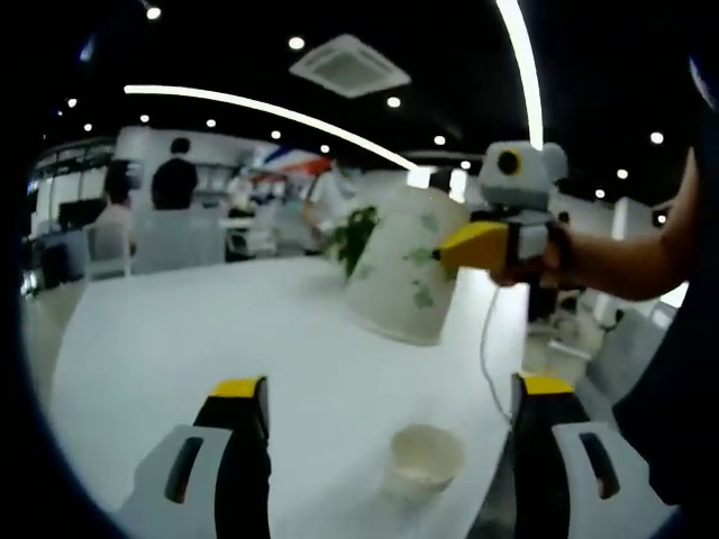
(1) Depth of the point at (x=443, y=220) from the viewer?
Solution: Maybe 12.1 centimetres.
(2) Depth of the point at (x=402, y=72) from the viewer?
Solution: Maybe 164.8 centimetres.
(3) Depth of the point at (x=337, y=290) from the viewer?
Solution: Maybe 89.3 centimetres.
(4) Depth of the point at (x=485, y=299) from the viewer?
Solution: Maybe 109.5 centimetres.
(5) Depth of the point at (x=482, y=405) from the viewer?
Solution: Maybe 37.8 centimetres.
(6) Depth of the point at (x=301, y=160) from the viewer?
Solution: Maybe 508.5 centimetres.
